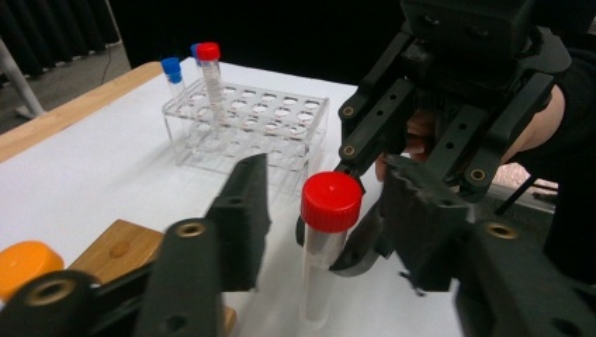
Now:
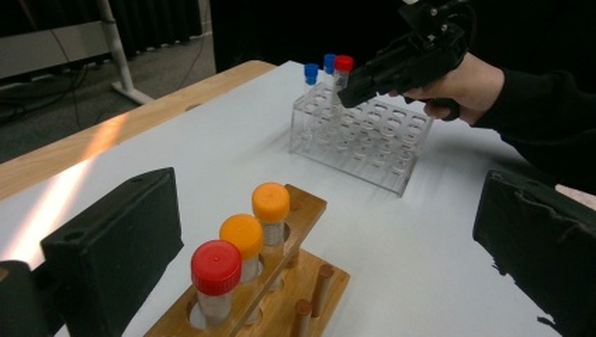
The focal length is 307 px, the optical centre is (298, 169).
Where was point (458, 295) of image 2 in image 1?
[369, 302]
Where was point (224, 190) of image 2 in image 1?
[90, 226]
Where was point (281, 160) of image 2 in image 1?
[168, 176]
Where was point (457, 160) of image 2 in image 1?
hidden
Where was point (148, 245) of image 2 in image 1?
on the gripper
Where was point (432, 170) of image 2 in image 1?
hidden
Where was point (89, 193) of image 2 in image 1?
out of view
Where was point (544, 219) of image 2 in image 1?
on the gripper
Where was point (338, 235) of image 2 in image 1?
hidden
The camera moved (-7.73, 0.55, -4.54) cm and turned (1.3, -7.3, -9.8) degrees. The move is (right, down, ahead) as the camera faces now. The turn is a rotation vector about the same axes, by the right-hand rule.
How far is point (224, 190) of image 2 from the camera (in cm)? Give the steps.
Same point in image 1: (90, 226)
Lens distortion: small
Corrected for the turn = (90, 226) rotated by (-1.3, 7.3, 9.8) degrees = (136, 198)
Parallax in x = 136 − 224 = -88 px
Pixels from centre = 136 − 298 = -162 px
Depth = (focal length × move right − pixels from centre × move ahead) ÷ parallax = (307 × (-7.73) − (-162) × (-4.54)) ÷ (-88) = (-2373.11 − 735.48) ÷ (-88) = -3108.59 ÷ (-88) = 35.3 cm
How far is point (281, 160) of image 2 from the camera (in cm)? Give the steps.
Same point in image 1: (168, 176)
Lens distortion: small
Corrected for the turn = (168, 176) rotated by (-1.3, 7.3, 9.8) degrees = (212, 164)
Parallax in x = 212 − 281 = -69 px
Pixels from centre = 212 − 298 = -86 px
Depth = (focal length × move right − pixels from centre × move ahead) ÷ parallax = (307 × (-7.73) − (-86) × (-4.54)) ÷ (-69) = (-2373.11 − 390.44) ÷ (-69) = -2763.55 ÷ (-69) = 40.1 cm
